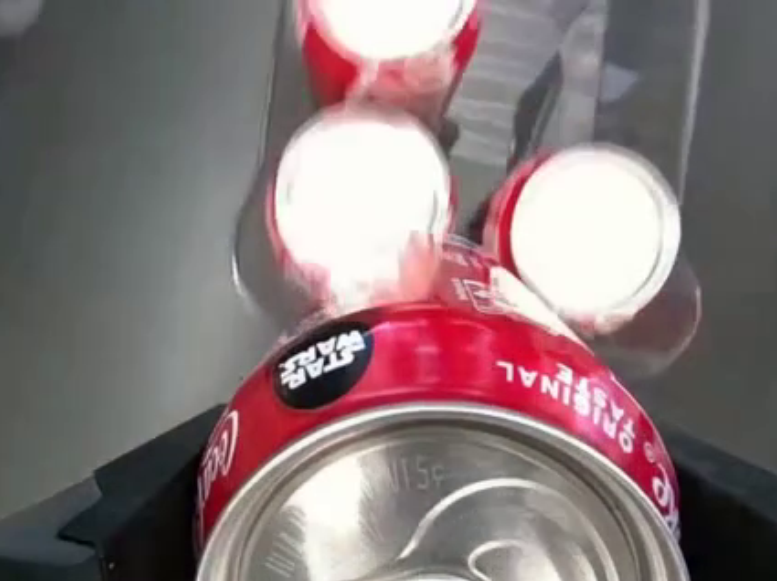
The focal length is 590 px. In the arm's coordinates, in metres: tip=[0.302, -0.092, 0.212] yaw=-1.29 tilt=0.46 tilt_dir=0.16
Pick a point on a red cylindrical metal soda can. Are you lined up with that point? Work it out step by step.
Red cylindrical metal soda can: at (443, 503)
Spot straight below the gripper: (420, 438)
Offset right in the image ≈ -0.003 m
Offset up in the image ≈ -0.004 m
Image right, in the arm's axes = (cos(yaw), sin(yaw)) = (cos(-1.29), sin(-1.29)) = (0.277, -0.961)
Image up, in the arm's axes = (-sin(yaw), cos(yaw)) = (0.961, 0.277)
Move = offset right × image right + offset up × image up = -0.003 × (0.277, -0.961) + (-0.004) × (0.961, 0.277) = (-0.005, 0.002) m
Goal = tip + move = (0.302, -0.092) + (-0.005, 0.002) = (0.297, -0.090) m
Length of the move = √((-0.005)² + 0.002²) = 0.005 m
Lined up (within 0.02 m)? 0.005 < 0.02, so yes
